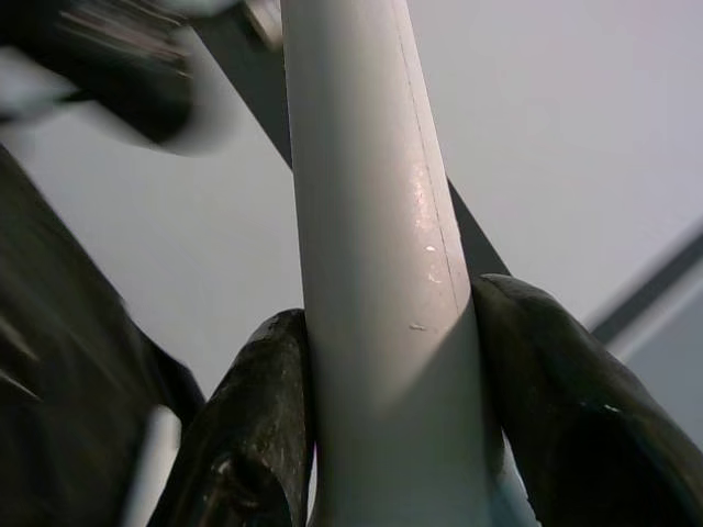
What depth does the camera see the table leg at (375, 265) at?

3 in.

Measure how far point (428, 499) and point (325, 216) are from each other.

2 in.

At what distance from the camera does point (325, 216) appear?

4 in.

How far back from the lens is point (413, 250)?

3 in.

Tell me the distance between the camera and point (344, 393).

3 in.

Tell me how far into the scene point (382, 157) sits, measured from the camera.

4 in.

Give me the range from the camera to point (428, 499).

3 in.

Point (512, 283): more than 6 in from the lens or not? (yes/no)

No.

